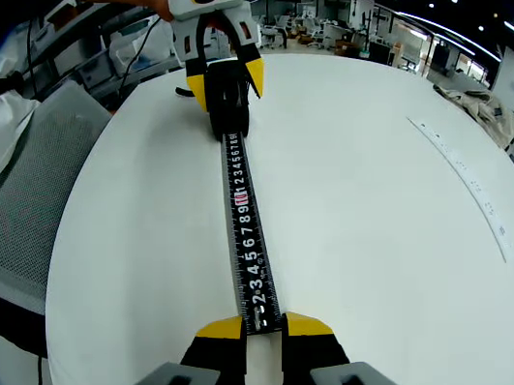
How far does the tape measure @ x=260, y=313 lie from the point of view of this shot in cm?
11.4
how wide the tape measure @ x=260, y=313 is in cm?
2.3
